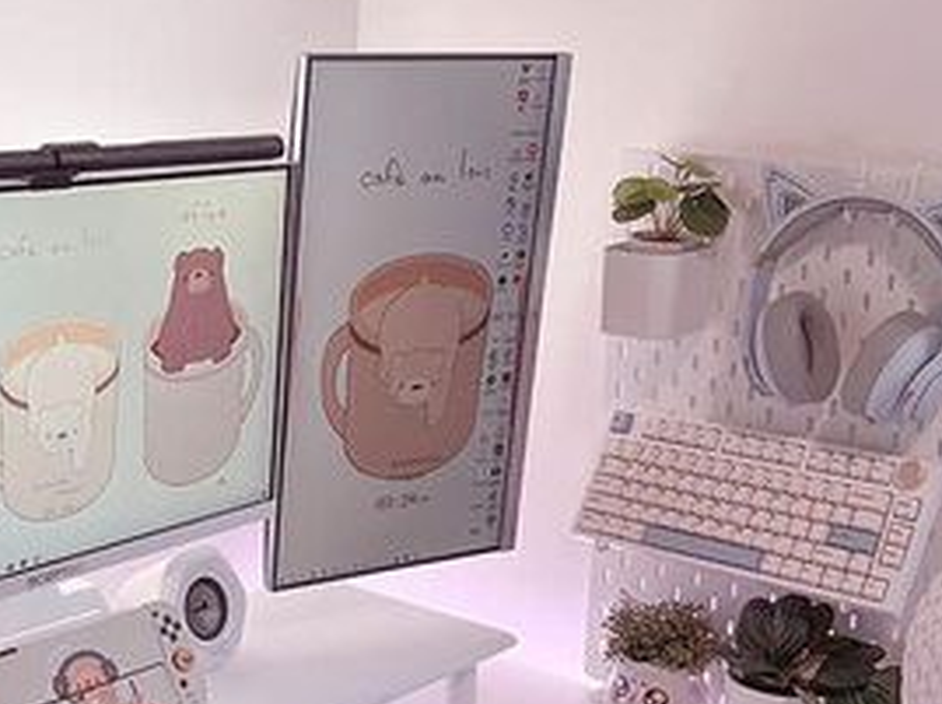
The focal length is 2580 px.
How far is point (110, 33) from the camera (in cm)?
239.0
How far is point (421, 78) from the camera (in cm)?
222.6
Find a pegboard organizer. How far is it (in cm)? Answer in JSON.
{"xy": [852, 302], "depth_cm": 232.4}
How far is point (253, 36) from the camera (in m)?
2.547
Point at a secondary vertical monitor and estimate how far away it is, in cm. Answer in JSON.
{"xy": [411, 309], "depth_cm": 229.9}
